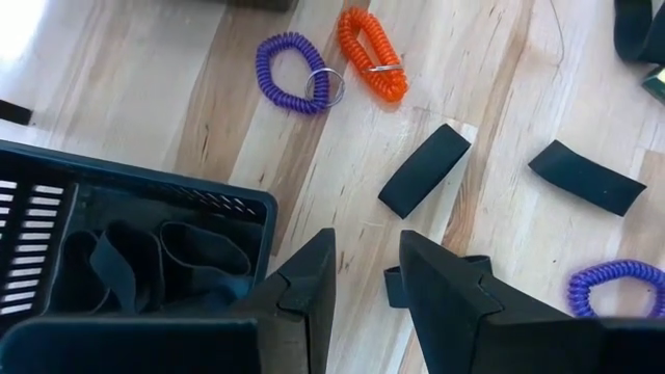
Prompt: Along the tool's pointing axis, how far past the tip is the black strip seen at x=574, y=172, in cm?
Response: 7.4 centimetres along the approach axis.

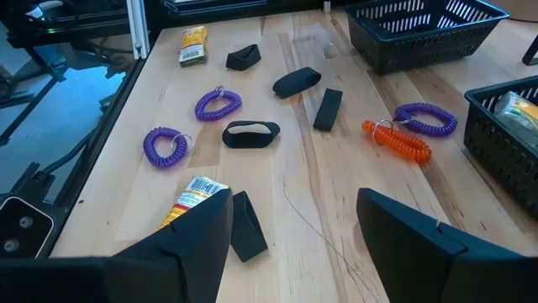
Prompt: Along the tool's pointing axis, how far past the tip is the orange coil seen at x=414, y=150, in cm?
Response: 13.1 centimetres along the approach axis.

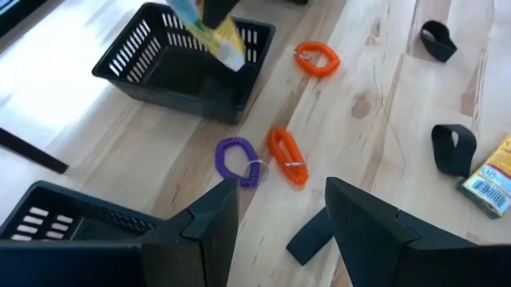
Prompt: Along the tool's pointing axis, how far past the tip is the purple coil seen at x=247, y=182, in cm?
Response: 11.8 centimetres along the approach axis.

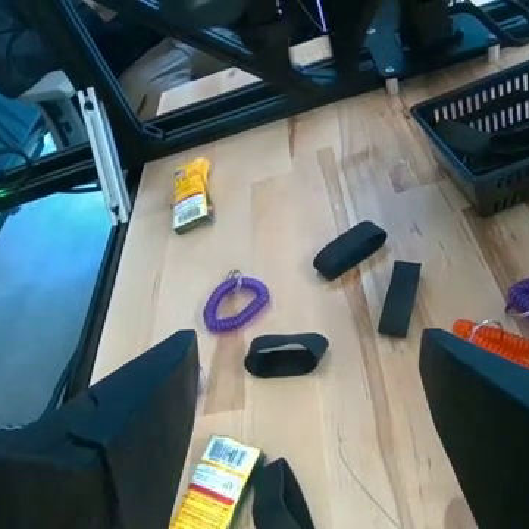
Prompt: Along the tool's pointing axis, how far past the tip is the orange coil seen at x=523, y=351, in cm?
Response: 14.6 centimetres along the approach axis.

